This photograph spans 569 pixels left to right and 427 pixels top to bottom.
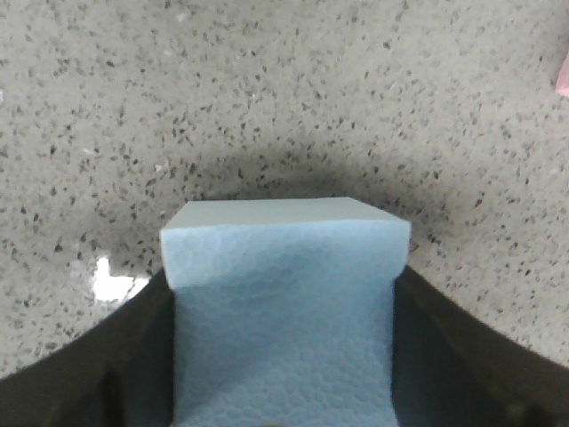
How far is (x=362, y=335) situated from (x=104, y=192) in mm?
103

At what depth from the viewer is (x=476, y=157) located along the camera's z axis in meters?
0.171

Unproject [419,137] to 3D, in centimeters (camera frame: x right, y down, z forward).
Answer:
(5.1, -2.2, 16.8)

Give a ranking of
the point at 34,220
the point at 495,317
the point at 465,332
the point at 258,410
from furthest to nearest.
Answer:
the point at 495,317
the point at 34,220
the point at 258,410
the point at 465,332

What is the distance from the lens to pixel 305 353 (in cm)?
10.5

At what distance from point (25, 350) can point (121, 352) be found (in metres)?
0.109

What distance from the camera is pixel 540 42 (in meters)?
0.171

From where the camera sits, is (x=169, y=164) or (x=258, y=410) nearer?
(x=258, y=410)

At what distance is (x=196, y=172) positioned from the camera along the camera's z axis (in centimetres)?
15.9

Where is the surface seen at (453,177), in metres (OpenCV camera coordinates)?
(0.066, -0.006, 0.171)

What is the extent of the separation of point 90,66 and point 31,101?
23mm

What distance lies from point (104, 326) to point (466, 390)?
66 mm

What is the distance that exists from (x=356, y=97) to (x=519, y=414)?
0.123m

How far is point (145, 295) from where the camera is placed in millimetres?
98

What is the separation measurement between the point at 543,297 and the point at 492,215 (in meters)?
0.041

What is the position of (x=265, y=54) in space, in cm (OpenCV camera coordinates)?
(-0.7, -5.1, 15.9)

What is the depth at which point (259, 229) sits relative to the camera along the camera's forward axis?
0.329 feet

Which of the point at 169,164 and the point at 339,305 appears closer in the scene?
the point at 339,305

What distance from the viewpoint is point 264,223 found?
3.99 inches

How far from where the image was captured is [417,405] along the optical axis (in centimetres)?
9.4

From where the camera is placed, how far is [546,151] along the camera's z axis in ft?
0.571

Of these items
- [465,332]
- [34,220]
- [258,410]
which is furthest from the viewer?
[34,220]

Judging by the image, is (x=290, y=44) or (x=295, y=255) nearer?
(x=295, y=255)
